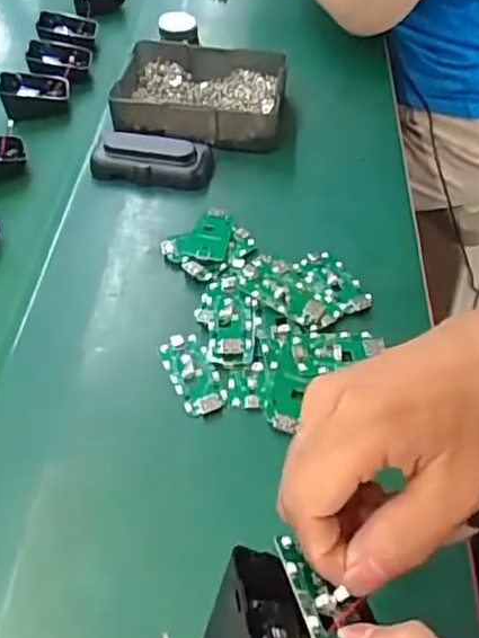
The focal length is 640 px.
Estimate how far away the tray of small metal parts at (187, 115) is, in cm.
63.6
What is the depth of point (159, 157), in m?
0.560
